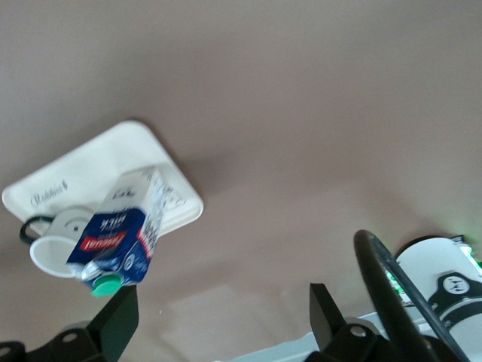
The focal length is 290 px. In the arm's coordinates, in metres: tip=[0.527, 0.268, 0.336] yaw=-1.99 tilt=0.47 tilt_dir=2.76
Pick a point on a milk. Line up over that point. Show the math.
Milk: at (121, 237)
Where the gripper would land: (227, 99)
Error right in the picture ≈ -0.136 m
Error up in the picture ≈ -0.117 m
Picture right, in the arm's axes = (cos(yaw), sin(yaw)) = (cos(-1.99), sin(-1.99)) = (-0.407, -0.913)
Picture up, in the arm's axes = (-sin(yaw), cos(yaw)) = (0.913, -0.407)
Move = error right · picture right + error up · picture up = -0.136 · (-0.407, -0.913) + (-0.117) · (0.913, -0.407) = (-0.051, 0.172) m
New position = tip + move = (0.527, 0.268) + (-0.051, 0.172) = (0.476, 0.440) m
Distance to move = √((-0.051)² + 0.172²) = 0.179 m
Lined up already (within 0.02 m)? 0.179 ≥ 0.02, so no
